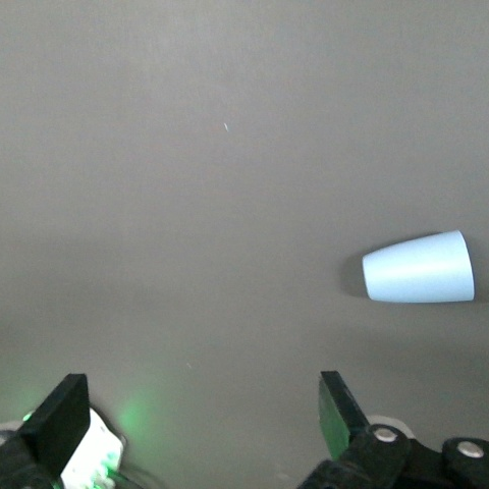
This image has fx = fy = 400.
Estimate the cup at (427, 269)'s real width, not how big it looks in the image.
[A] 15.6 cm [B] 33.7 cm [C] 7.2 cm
C
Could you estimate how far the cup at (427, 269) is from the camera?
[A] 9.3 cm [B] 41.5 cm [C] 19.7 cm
B
